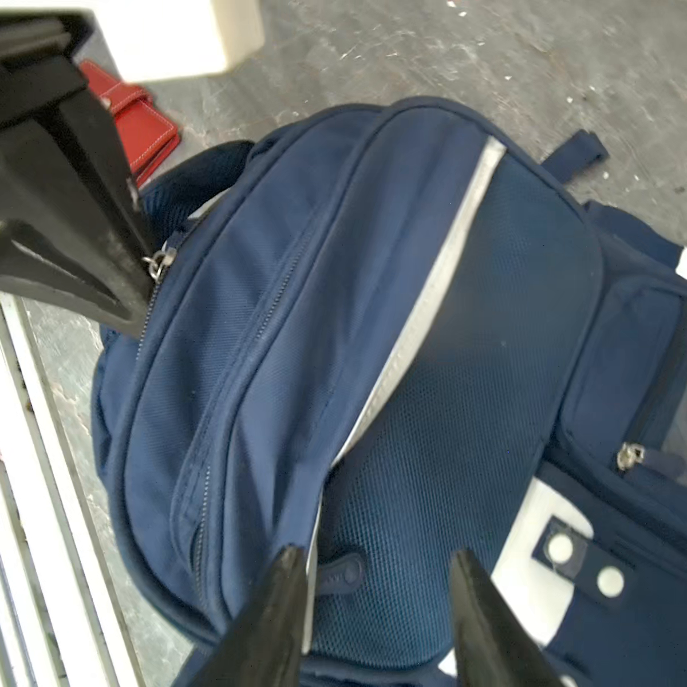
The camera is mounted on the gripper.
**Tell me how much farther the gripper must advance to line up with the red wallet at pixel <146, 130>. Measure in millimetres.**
Approx. 299 mm.

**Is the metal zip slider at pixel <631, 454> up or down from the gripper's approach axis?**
Move the gripper down.

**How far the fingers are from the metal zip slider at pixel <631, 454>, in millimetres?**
Close to 189 mm.

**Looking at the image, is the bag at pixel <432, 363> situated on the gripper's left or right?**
Confirmed: right.

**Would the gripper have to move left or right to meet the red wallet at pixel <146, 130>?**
Left, judging by the image.

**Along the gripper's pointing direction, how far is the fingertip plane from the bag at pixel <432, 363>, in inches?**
Close to 3.4 in.

